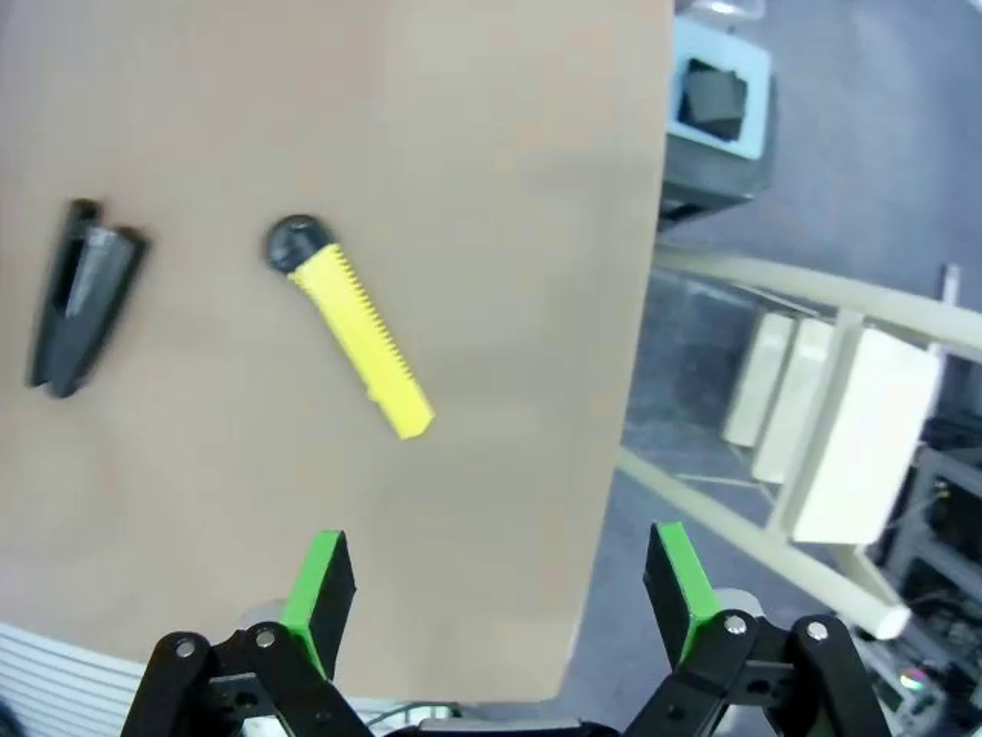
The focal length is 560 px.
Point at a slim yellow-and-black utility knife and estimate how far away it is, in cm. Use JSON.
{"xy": [304, 252], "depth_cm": 29.0}
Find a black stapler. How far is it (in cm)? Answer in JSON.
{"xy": [97, 260], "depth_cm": 26.3}
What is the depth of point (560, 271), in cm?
32.6
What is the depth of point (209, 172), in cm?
28.4
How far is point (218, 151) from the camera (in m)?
0.282
